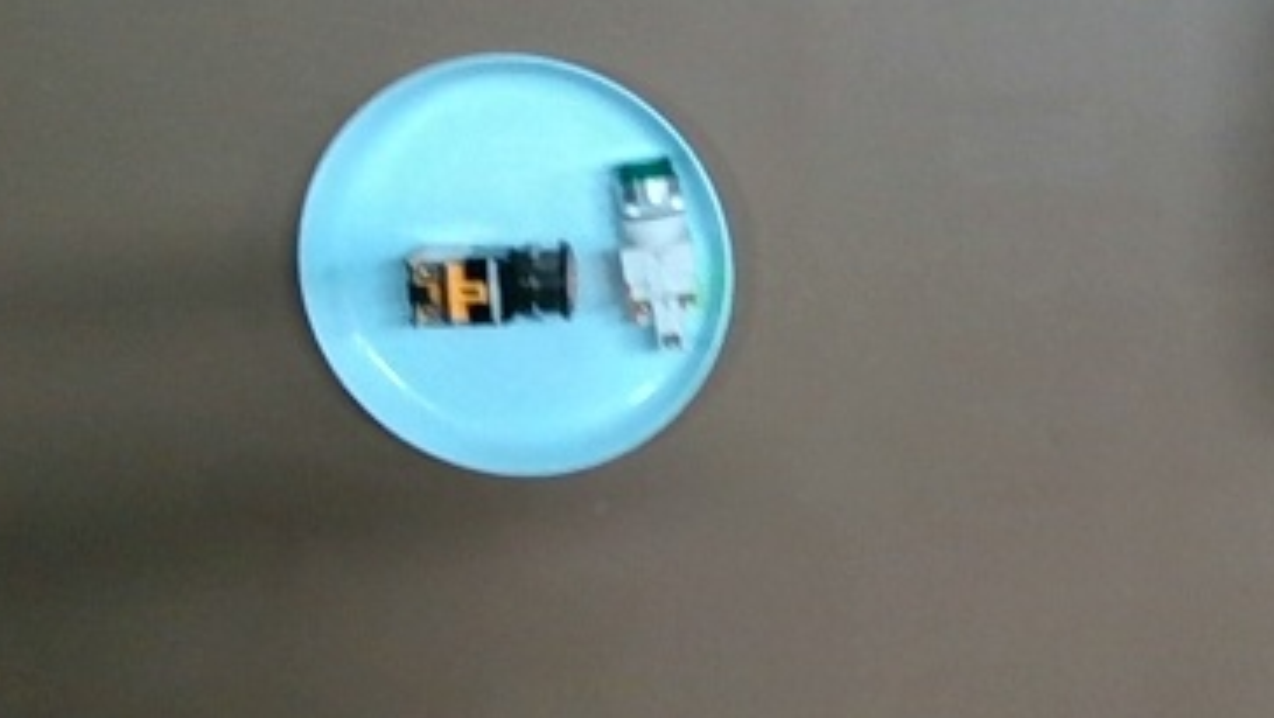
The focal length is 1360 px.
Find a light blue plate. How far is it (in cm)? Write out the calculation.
Pixel: (491, 152)
Opposite edges: (299, 264), (729, 264)
Apparent size = 729 - 299 = 430 px
Real size ~ 18.6 cm
Depth = focal length * real size / apparent size = 1360 * 18.6 / 430 = 58.8 cm
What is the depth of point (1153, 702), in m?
0.678
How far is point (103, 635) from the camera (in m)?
0.641
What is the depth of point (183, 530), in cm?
62.9
